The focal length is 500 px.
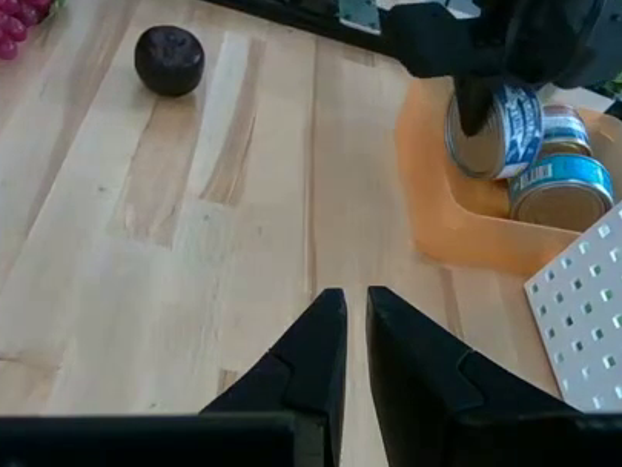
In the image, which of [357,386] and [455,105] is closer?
[357,386]

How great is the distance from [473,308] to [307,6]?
1.221 ft

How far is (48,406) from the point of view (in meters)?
0.261

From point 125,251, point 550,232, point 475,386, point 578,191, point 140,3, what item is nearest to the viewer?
point 475,386

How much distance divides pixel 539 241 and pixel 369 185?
14.7 centimetres

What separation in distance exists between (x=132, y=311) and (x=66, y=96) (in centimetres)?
19.9

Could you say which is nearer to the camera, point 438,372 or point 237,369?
point 438,372

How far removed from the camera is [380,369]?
92 millimetres

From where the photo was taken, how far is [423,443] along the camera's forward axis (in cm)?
7.0

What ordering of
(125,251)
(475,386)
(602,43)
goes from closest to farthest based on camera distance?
(475,386) < (602,43) < (125,251)

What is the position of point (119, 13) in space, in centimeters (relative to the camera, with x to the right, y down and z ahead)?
(-18.5, -21.3, 48.2)

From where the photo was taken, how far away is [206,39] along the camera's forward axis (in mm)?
500

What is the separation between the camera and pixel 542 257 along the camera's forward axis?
0.399m

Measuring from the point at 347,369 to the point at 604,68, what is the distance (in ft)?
0.800

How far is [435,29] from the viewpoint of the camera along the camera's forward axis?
31.5 cm

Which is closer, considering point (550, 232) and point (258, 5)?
point (550, 232)

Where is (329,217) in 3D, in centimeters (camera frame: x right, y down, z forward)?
(1.5, -1.3, 40.3)

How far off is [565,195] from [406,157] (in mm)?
138

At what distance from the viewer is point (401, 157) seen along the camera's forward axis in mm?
466

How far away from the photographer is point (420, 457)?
0.071 metres

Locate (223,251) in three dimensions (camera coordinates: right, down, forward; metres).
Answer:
(-0.061, 0.012, 0.353)

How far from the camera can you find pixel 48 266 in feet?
1.008

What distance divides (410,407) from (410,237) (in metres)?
0.350
